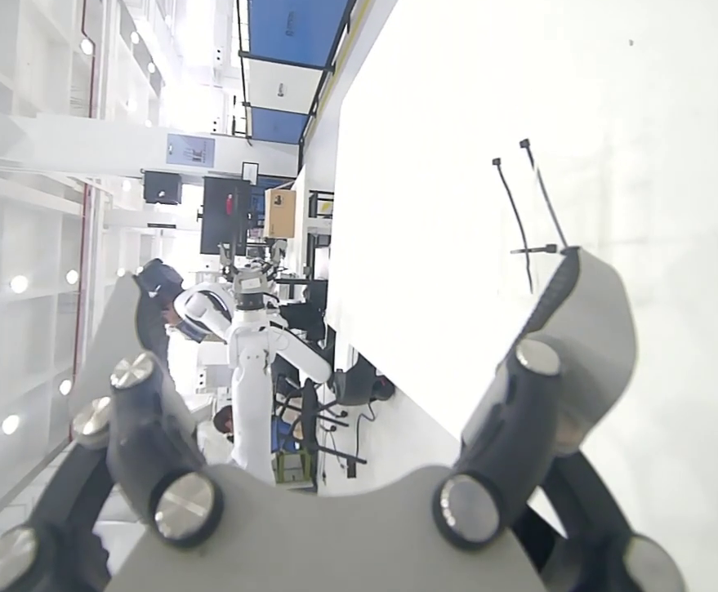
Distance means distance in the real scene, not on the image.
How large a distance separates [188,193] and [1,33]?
292.2cm

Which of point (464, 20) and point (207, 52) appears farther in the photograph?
point (207, 52)

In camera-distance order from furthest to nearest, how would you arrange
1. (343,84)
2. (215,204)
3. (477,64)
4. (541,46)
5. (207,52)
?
(207,52) > (215,204) > (343,84) > (477,64) > (541,46)

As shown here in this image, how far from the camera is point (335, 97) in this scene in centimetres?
383.5

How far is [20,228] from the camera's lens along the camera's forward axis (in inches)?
185.64

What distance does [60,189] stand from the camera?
5384mm

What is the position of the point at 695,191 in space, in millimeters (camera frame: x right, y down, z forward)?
(151, -49, 169)

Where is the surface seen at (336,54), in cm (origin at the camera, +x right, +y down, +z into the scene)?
(-23.5, -275.1, 383.4)

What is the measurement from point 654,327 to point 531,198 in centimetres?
12.0

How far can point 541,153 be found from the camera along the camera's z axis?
0.855 ft

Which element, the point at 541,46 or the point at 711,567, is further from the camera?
the point at 541,46

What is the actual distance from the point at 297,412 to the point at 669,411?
341.1 cm

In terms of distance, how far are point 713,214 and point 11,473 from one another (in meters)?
7.15

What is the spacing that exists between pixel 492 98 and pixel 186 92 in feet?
22.29

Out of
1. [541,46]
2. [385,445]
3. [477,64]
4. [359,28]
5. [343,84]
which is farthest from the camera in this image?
[343,84]

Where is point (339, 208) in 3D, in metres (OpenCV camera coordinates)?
(-0.043, -0.222, 0.883)

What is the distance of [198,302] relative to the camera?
1918mm

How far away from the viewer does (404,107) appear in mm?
502

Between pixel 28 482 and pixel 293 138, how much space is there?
21.258 feet

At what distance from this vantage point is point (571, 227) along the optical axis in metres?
0.24

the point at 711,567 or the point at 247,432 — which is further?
the point at 247,432

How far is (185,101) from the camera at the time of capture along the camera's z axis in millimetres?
5575

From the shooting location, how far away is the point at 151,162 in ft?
17.00
